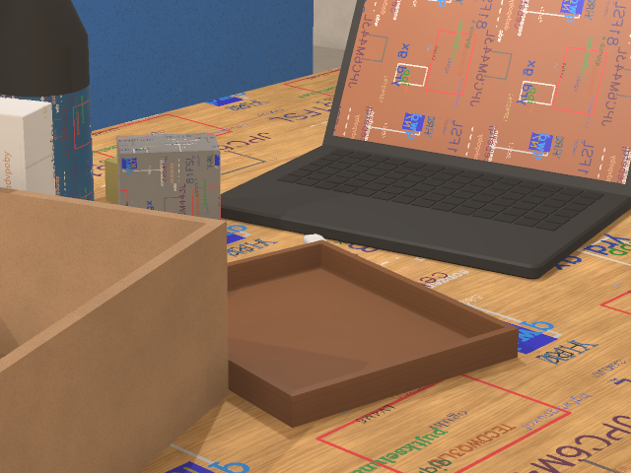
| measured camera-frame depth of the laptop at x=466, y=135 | 1.59 m |
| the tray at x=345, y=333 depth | 1.24 m |
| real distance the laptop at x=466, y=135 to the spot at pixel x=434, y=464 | 0.59 m |
